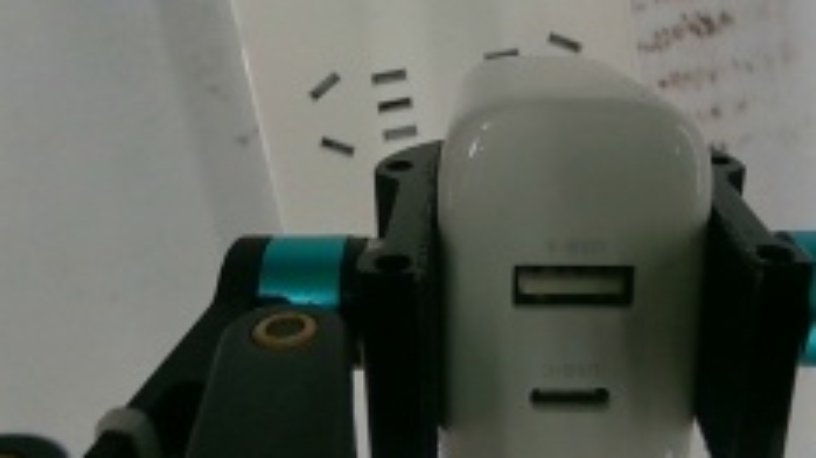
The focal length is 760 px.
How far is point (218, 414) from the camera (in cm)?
5.9
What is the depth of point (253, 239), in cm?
8.9
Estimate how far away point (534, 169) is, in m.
0.081
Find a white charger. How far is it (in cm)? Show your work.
Pixel: (572, 176)
Edge pixels: (446, 286), (698, 286)
Size in pixels = 698 − 446 = 252 px
Actual size ≈ 2.8 cm
Depth = focal length × actual size / size in pixels = 760 × 2.8 / 252 = 8.4 cm
